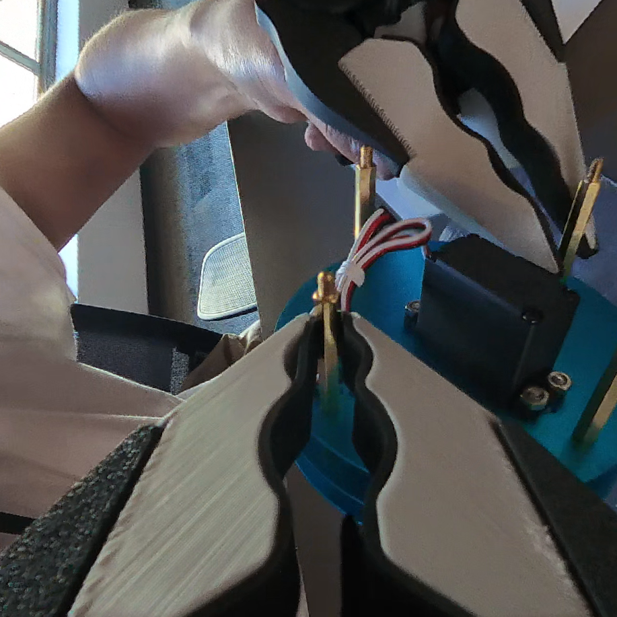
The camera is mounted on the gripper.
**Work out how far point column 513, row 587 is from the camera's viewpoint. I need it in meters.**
0.06

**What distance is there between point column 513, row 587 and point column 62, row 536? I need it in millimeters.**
60

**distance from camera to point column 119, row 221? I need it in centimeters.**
223

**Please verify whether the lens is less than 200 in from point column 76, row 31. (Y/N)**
Y

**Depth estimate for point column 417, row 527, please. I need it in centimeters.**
7

